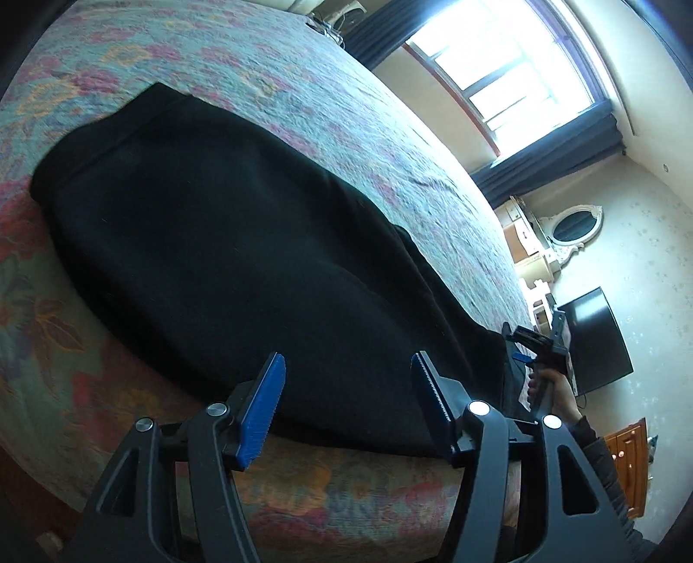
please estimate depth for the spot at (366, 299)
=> About 228 mm.
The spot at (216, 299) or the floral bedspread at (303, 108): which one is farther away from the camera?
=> The floral bedspread at (303, 108).
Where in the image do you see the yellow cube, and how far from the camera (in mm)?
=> No yellow cube in view.
